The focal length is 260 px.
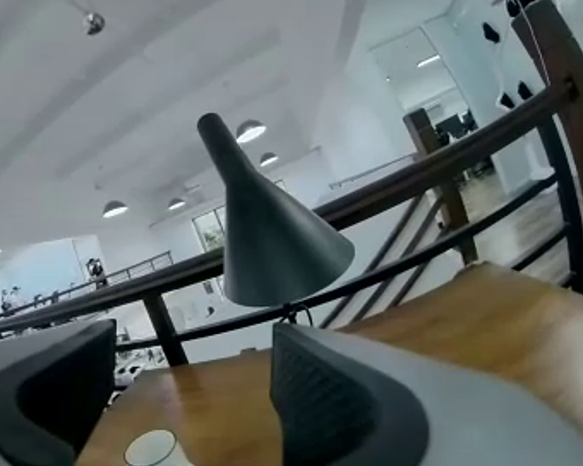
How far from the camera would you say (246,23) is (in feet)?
10.247

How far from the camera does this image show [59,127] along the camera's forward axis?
2.818m

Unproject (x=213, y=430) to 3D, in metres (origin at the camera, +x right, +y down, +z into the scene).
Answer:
(-0.120, 0.395, 0.447)

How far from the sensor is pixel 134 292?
791 millimetres

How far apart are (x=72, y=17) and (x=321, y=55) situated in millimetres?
2874

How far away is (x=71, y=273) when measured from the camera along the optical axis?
5.140m

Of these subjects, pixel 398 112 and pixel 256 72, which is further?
pixel 256 72

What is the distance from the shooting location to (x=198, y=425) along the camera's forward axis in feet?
1.529

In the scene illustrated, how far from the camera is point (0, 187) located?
2.772 m

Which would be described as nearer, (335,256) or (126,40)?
(335,256)

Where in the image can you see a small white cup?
(156,465)

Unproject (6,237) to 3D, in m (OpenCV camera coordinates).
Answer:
(-6.007, 0.335, 3.405)

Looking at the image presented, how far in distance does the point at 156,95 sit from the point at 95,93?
3.677 ft

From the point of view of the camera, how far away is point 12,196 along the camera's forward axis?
313.5 cm

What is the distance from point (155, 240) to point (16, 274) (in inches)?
159.59

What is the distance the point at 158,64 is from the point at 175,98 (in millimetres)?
1046

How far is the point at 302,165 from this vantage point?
7.371 m

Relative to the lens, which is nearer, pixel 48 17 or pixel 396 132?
pixel 48 17
